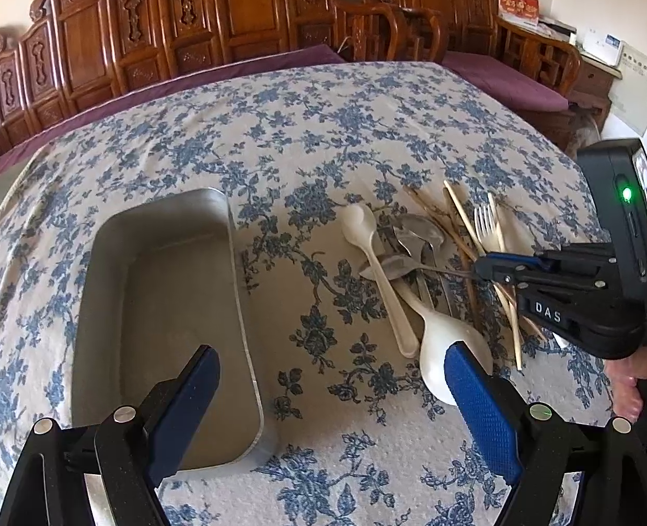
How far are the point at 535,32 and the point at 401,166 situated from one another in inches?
55.98

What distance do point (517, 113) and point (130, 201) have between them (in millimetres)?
1077

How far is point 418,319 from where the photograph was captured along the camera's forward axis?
0.753ft

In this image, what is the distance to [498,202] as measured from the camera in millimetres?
311

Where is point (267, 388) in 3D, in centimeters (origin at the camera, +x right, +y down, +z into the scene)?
(-3.7, 8.2, 19.7)

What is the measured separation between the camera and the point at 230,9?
91.0cm

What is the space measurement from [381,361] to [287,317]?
7.5 centimetres

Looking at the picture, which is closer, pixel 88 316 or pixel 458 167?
pixel 88 316

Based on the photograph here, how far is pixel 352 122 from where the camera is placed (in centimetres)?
42.4

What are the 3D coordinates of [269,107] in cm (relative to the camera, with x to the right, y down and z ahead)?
(-8.8, -24.7, 46.6)

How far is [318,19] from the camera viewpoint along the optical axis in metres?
1.010

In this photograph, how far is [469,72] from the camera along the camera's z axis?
852 mm

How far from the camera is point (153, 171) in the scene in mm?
369

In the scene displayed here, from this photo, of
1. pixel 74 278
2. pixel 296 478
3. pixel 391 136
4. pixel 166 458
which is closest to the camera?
pixel 166 458

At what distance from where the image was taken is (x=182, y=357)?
212 millimetres

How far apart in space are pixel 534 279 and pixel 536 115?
1.033 metres

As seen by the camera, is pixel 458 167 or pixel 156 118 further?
pixel 156 118
